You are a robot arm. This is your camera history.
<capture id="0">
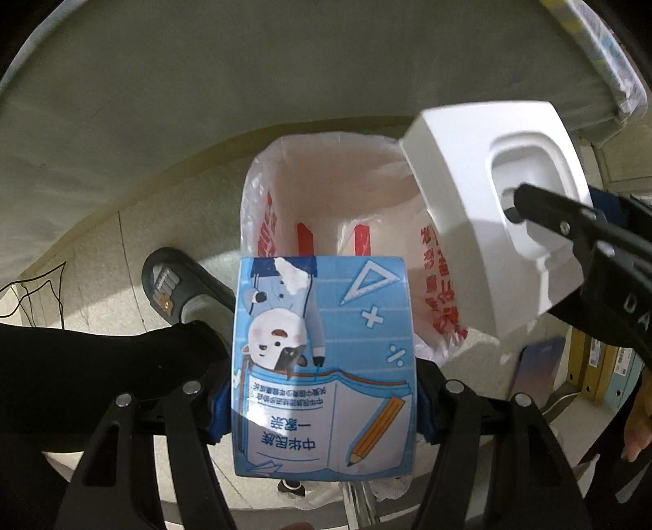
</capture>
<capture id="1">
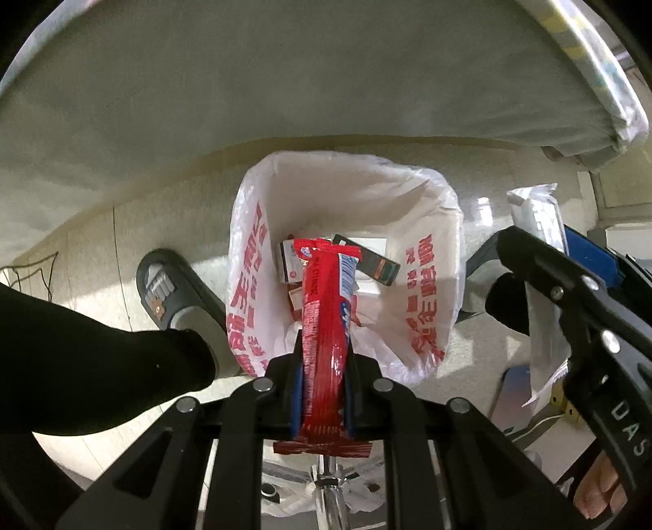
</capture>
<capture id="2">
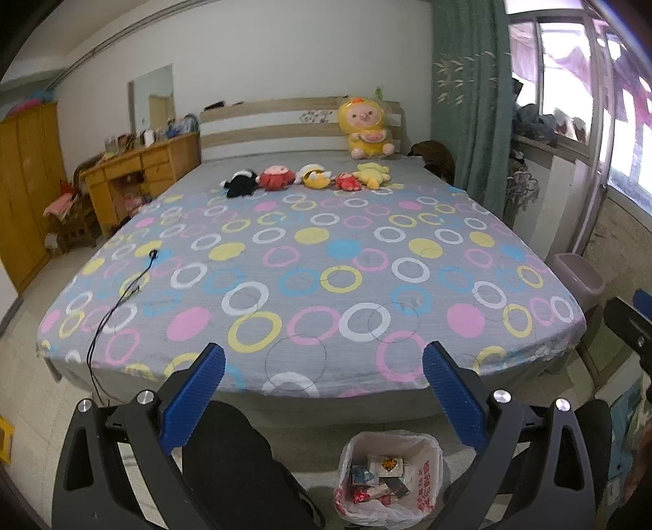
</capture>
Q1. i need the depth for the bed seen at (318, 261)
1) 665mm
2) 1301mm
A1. 1)

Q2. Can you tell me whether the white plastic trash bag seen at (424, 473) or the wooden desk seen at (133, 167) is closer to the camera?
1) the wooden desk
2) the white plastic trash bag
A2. 2)

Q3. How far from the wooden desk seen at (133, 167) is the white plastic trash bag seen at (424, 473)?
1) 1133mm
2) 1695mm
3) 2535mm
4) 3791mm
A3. 3)

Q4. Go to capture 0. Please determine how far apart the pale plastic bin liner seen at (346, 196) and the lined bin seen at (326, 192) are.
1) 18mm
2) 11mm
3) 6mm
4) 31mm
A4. 4)

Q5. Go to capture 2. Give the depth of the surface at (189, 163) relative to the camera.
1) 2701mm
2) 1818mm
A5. 2)

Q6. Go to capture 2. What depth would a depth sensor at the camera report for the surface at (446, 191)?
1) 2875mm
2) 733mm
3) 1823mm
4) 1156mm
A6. 4)

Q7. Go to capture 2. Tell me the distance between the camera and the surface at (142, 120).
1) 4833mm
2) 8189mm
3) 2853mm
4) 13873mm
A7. 3)

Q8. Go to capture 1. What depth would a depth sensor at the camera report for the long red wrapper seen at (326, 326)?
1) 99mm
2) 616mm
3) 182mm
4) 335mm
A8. 1)

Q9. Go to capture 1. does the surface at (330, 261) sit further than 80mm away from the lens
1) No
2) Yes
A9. 2)

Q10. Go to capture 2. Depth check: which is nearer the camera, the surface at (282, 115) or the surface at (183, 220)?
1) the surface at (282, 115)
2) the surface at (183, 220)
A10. 2)

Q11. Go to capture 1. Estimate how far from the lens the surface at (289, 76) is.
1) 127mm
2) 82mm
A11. 1)

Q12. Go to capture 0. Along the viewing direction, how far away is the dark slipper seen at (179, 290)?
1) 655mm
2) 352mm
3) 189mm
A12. 2)

